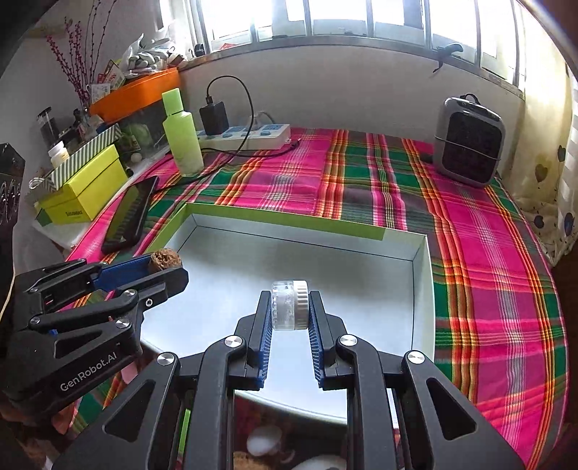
**Could you tell me the width of the small jar? (Unit: cm) No need to be exact.**
2 centimeters.

**How much does the small jar measure along its longest side? (Unit: cm) No need to be exact.**
3 centimeters.

**Farther one, the power strip or the shallow tray?**
The power strip.

**Pick the farther one: the green bottle or the small jar.**
The green bottle.

